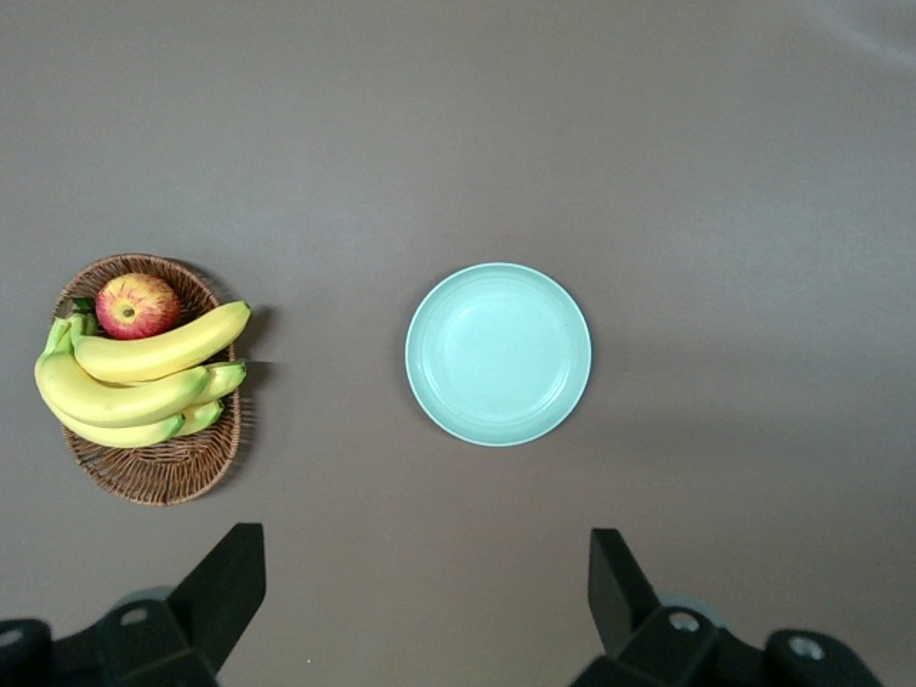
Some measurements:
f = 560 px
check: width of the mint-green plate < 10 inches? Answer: Yes
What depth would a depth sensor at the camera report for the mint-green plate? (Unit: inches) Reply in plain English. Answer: The z-distance from the camera to the mint-green plate is 24.2 inches.
